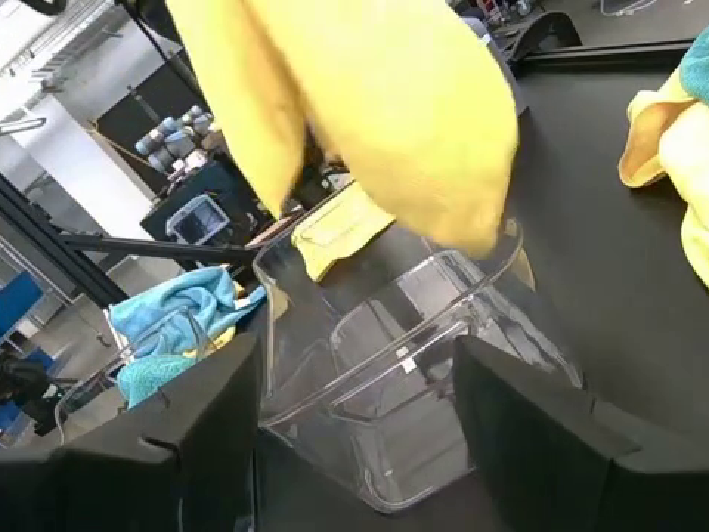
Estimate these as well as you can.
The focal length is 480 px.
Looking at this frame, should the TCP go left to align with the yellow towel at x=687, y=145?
No

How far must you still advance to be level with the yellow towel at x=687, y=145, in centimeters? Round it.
About 21 cm

